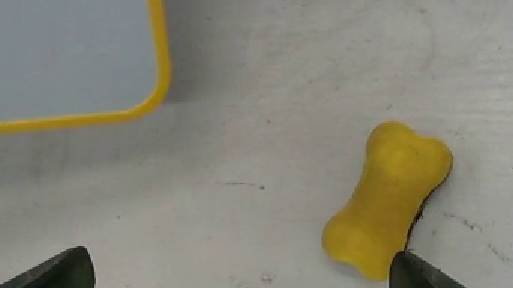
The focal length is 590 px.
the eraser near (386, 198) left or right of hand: right
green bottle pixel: no green bottle in view
